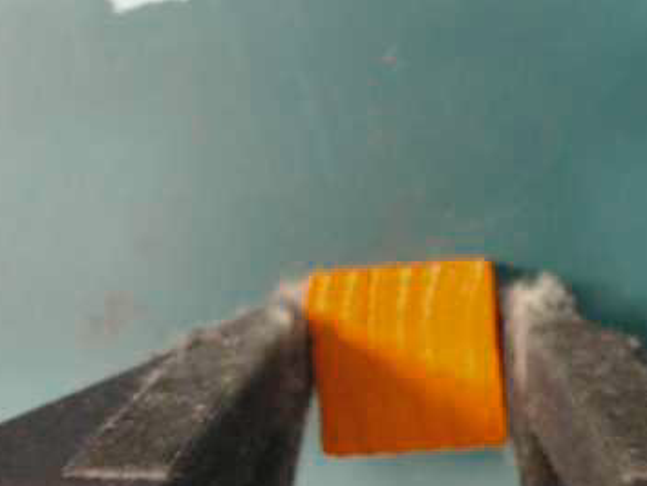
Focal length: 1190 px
how far away is the block from the camera in this shot 16.9 cm.
What depth would a depth sensor at the camera report for pixel [183, 238]? 17.8 cm.
I want to know how far pixel [406, 273] is from pixel [328, 11]. 4.0 cm.
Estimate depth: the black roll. No black roll in this image.
